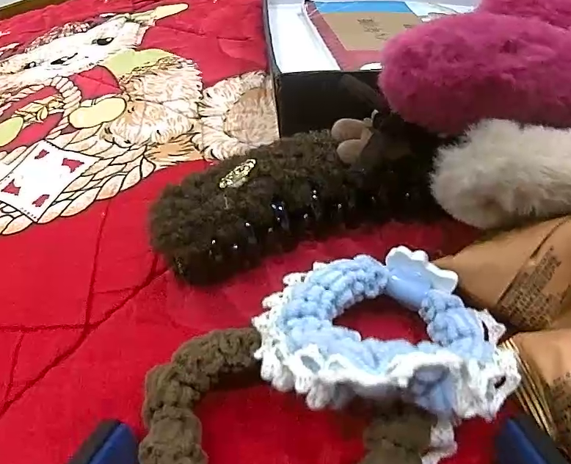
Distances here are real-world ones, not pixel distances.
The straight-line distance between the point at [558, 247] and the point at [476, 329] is 30 millimetres.
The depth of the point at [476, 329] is 106 millimetres.
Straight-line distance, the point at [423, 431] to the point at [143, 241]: 111 millimetres.
